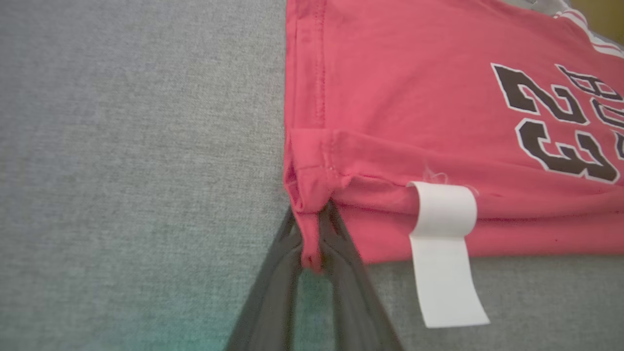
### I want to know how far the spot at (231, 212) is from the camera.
about 3.9 in

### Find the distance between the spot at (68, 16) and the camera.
about 4.8 in

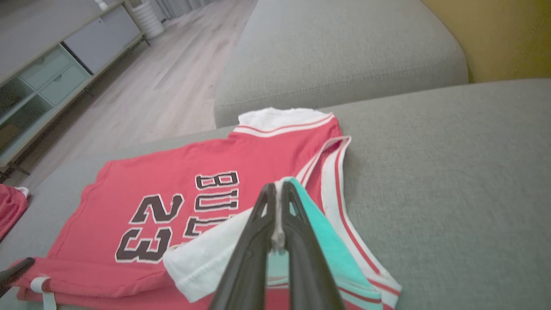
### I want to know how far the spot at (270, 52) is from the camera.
about 20.4 in

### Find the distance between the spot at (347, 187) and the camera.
about 8.6 in

